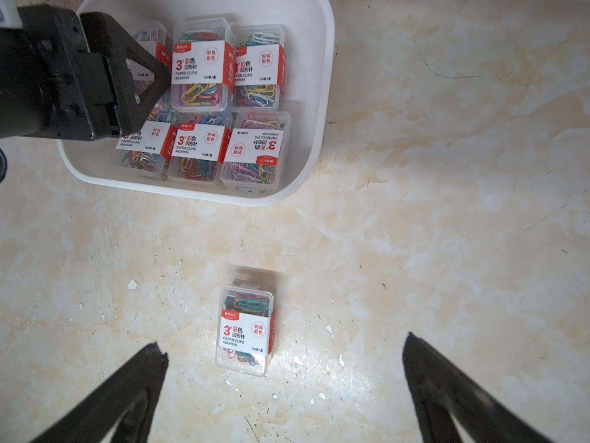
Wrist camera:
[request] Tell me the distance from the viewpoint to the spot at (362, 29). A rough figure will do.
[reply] The spot at (362, 29) sits 0.23 m from the camera.
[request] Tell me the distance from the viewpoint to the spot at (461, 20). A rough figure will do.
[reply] The spot at (461, 20) sits 0.22 m from the camera.
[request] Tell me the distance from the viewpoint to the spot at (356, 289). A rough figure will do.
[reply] The spot at (356, 289) sits 0.23 m from the camera.
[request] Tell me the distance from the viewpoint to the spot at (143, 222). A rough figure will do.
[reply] The spot at (143, 222) sits 0.28 m from the camera.
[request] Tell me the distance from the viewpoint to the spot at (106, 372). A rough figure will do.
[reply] The spot at (106, 372) sits 0.29 m from the camera.
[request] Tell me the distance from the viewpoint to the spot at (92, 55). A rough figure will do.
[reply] The spot at (92, 55) sits 0.15 m from the camera.
